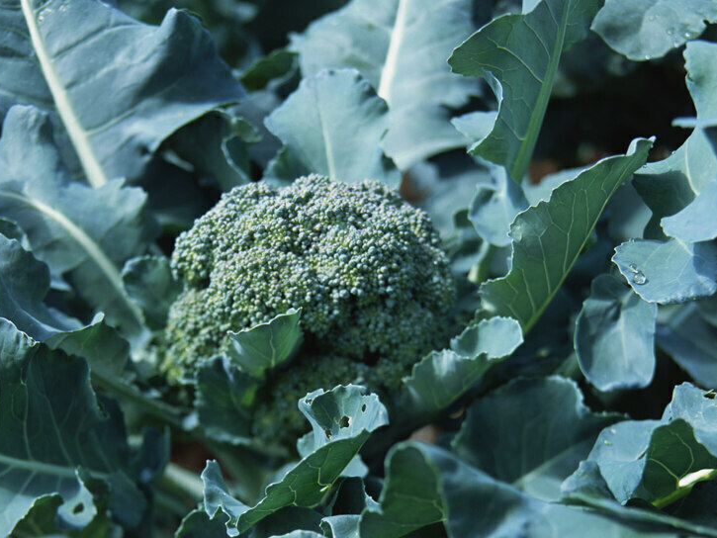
Judge whether the green broccoli floret lies more than 400 mm away from the camera. Write 1 for yes and 0 for no.
1

Please identify which of the white leaf midrib located at (46,57) and point (299,1) is nearest the camera. Tell me briefly.
That's the white leaf midrib located at (46,57).

How much distance separates the camera from point (114,184)? Tell me briefly.
Maybe 764 mm.

Estimate the true distance between the white leaf midrib located at (46,57) and point (134,274). Tell me briefly.
141 mm or so.

